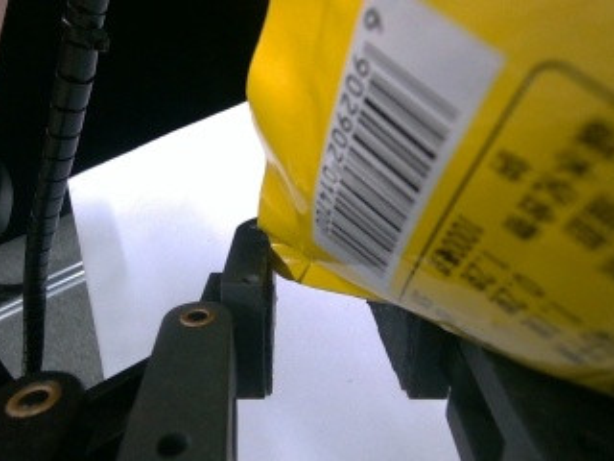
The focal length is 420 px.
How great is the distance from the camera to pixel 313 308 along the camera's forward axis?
243mm

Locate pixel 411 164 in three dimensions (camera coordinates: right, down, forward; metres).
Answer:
(0.013, -0.008, 0.052)

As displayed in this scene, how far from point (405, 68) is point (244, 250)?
0.056 m

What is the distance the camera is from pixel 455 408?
0.075 m

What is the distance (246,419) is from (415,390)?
14.7 cm

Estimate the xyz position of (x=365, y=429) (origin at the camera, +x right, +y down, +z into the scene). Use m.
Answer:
(0.027, 0.093, 0.196)

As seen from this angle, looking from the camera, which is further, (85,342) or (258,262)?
(85,342)

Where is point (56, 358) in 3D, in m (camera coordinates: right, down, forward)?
(-0.610, 0.311, 0.987)

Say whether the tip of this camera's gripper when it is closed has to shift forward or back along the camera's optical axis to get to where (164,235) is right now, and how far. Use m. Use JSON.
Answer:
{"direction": "forward", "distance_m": 0.184}

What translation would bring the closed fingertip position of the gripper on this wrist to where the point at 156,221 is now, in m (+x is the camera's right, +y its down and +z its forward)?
(-0.117, -0.013, 0.194)

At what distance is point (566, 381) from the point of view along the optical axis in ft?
0.194

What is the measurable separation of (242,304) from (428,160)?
1.78 inches

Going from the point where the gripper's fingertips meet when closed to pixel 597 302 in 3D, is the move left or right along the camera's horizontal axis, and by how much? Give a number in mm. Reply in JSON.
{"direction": "right", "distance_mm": 34}

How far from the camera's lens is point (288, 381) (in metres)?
0.217

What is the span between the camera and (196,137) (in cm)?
36.8

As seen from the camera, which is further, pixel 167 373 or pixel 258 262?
pixel 258 262

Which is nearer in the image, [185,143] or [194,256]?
[194,256]

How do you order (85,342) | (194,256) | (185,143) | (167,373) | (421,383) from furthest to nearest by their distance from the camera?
(85,342) → (185,143) → (194,256) → (421,383) → (167,373)

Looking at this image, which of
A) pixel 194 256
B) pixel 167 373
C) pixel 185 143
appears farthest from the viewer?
pixel 185 143

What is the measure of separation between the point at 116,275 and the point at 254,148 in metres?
0.146

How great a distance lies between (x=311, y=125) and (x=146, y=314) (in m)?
0.228

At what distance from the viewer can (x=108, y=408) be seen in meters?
0.064

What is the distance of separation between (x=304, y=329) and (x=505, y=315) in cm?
18.7

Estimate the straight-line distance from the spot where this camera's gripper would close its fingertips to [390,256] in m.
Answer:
0.050

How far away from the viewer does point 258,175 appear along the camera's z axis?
1.056 feet

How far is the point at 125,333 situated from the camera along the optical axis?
250 mm

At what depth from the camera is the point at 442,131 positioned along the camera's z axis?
46mm
